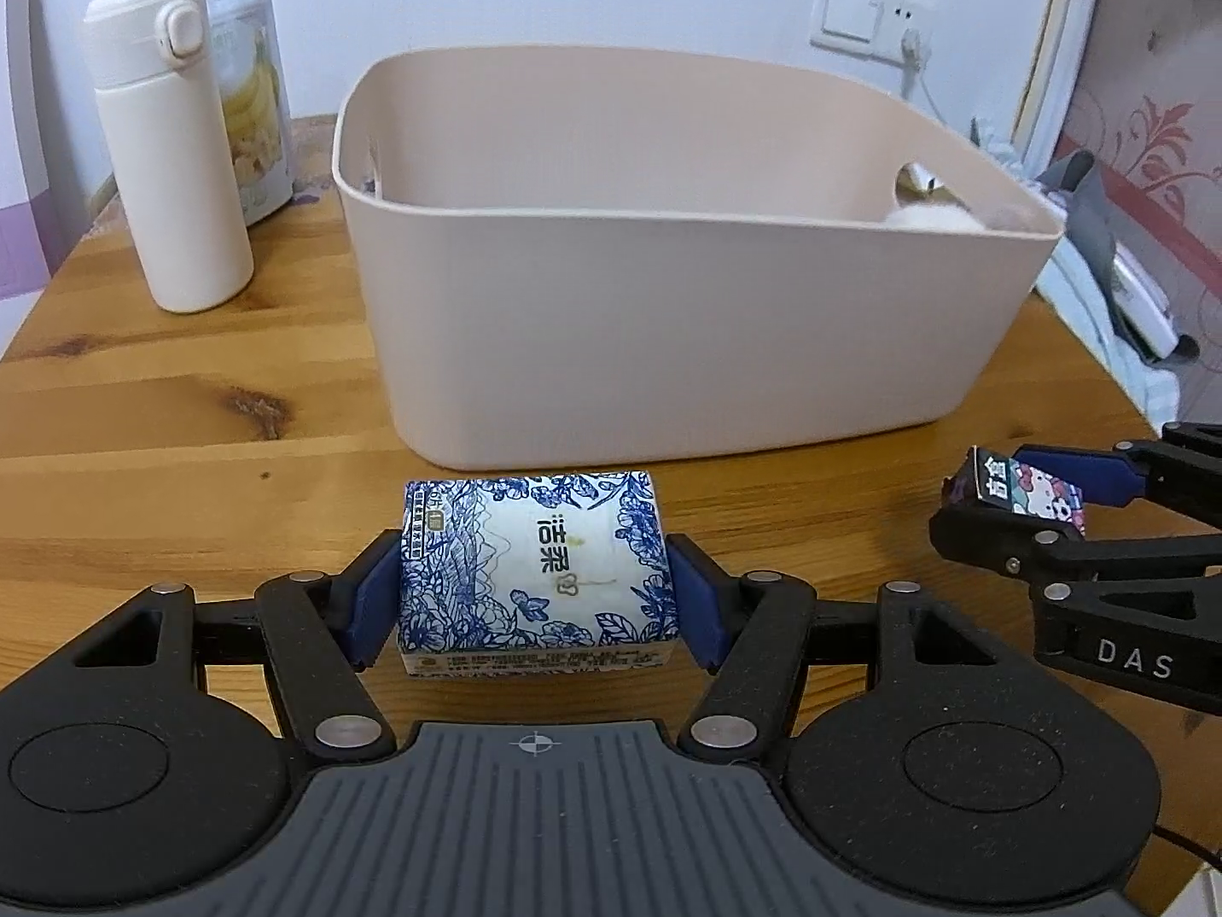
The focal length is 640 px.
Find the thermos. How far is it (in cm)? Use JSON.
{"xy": [169, 151], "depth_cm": 25.2}
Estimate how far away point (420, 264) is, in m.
0.17
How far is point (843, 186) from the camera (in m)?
0.35
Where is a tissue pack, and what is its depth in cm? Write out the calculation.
Position in the image: (538, 571)
Opposite edges: (531, 477), (540, 673)
Size in the image = √((540 - 531)² + (673 - 477)²) = 196 px
Real size ≈ 4.4 cm
Distance = focal length × real size / size in the image = 640 × 4.4 / 196 = 14.4 cm
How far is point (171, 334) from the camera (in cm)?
30.4
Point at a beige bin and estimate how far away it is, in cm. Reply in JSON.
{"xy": [677, 313], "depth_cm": 18.2}
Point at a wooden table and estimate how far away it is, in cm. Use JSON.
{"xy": [156, 450], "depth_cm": 24.6}
